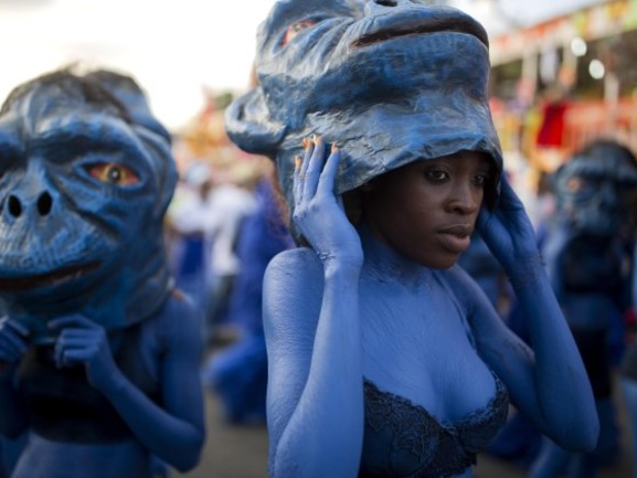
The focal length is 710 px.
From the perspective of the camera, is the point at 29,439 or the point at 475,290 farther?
the point at 29,439

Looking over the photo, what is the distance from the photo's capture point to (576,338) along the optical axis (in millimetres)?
3997

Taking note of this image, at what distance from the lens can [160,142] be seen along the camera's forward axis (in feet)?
7.41

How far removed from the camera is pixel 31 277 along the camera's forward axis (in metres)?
1.91

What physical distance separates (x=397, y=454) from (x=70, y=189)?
1199mm

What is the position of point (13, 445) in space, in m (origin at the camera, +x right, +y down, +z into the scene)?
(-0.99, 0.67, 2.27)

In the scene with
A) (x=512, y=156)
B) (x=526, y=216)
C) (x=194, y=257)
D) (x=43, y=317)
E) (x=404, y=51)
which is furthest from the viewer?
(x=512, y=156)

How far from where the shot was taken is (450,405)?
5.10 ft

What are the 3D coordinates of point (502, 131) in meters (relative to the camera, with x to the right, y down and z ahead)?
(3.15, -1.83, 12.07)

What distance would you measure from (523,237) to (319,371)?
0.69 meters

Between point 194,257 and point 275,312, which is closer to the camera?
point 275,312

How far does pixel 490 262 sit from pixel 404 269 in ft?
9.93

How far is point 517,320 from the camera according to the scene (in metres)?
4.74

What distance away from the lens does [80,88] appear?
7.24 ft

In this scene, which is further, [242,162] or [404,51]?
[242,162]

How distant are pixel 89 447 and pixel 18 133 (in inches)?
37.5

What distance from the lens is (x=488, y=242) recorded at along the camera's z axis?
1739 mm

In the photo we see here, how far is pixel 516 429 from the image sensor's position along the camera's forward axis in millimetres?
4826

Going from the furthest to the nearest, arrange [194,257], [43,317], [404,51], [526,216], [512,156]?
[512,156] → [194,257] → [43,317] → [526,216] → [404,51]

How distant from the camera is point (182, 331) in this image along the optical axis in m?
2.21

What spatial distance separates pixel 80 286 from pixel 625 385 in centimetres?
263

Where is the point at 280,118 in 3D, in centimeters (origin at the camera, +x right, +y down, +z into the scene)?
(-9, -27, 160)

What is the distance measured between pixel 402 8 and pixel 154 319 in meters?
1.25
